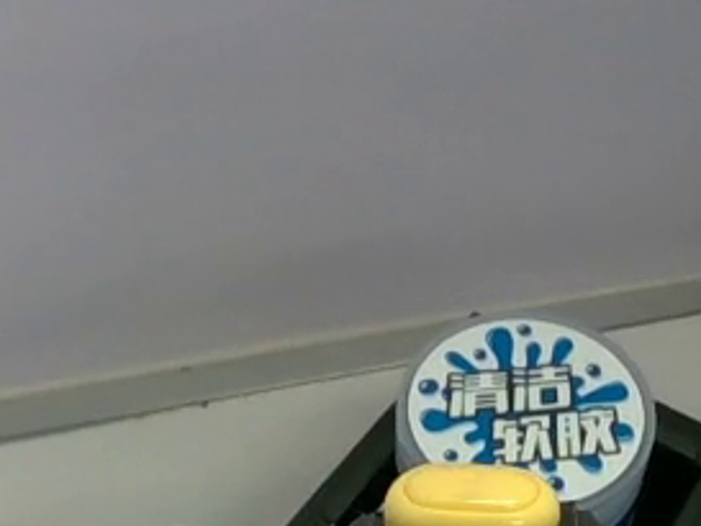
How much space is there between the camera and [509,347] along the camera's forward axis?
0.842ft

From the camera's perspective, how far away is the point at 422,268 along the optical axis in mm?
490

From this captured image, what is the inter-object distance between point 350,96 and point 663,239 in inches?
7.62

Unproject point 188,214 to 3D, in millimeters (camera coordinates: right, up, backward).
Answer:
(-65, 19, -439)

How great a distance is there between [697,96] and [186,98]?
22.4cm

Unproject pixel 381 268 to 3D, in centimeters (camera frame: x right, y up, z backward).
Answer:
(1.5, -0.3, -48.4)

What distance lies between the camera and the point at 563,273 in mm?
515

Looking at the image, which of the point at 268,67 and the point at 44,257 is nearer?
the point at 268,67

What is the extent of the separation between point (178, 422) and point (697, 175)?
272 mm

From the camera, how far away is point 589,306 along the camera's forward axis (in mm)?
506

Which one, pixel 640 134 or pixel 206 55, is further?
pixel 640 134

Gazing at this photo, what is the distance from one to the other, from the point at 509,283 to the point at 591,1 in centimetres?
15.1

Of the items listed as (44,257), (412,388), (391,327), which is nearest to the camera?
(412,388)

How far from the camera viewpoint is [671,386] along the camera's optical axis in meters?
0.463

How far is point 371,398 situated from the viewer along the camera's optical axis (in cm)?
46.6

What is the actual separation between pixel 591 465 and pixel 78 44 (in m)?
0.245

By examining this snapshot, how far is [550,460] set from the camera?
0.230 m

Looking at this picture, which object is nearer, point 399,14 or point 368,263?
point 399,14

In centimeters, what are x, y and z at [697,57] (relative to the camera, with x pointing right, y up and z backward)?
(15.2, 9.1, -44.3)

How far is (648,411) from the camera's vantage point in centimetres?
23.9

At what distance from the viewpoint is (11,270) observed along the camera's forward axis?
43.7cm

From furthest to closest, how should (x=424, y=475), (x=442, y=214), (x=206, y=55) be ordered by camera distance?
(x=442, y=214), (x=206, y=55), (x=424, y=475)

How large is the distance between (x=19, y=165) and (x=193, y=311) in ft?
0.334
